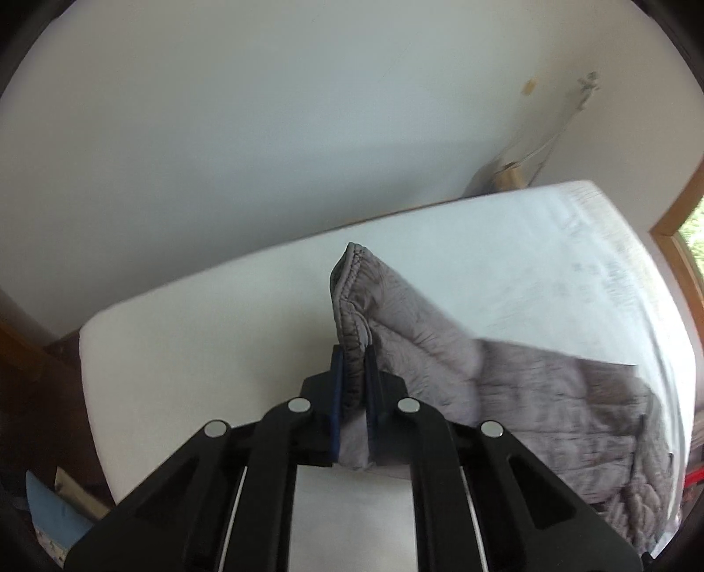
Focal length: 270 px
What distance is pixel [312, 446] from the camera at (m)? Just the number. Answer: 0.065
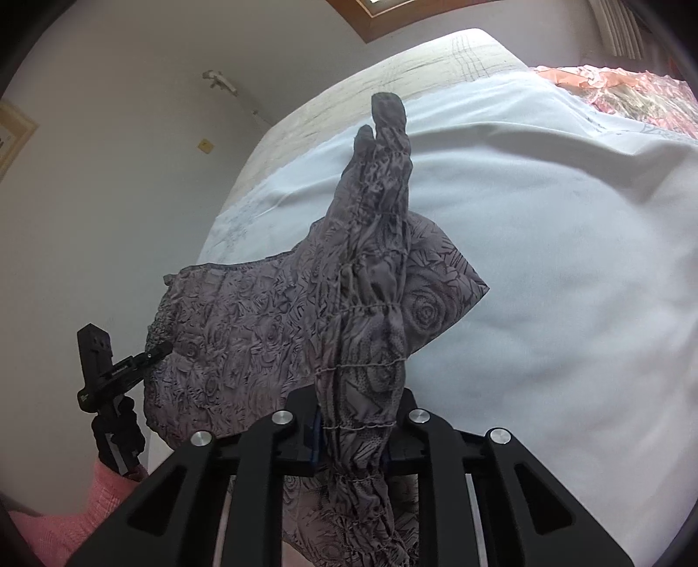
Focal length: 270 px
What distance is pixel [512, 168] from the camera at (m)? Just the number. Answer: 0.219
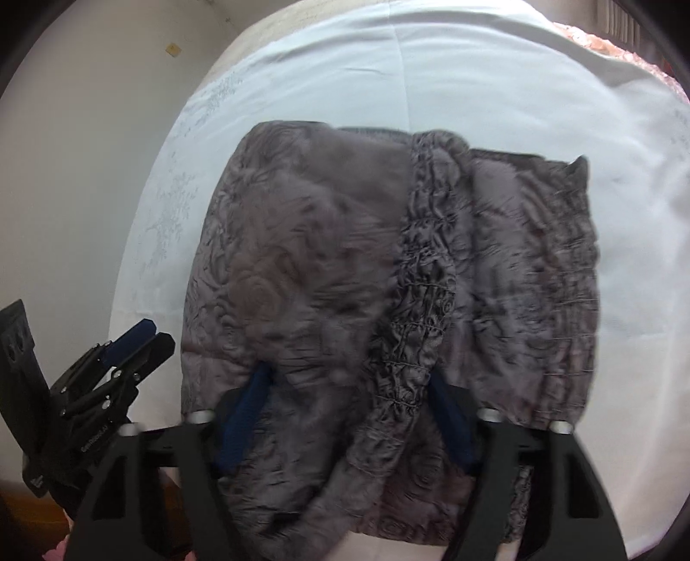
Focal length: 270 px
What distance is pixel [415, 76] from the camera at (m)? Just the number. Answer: 0.248
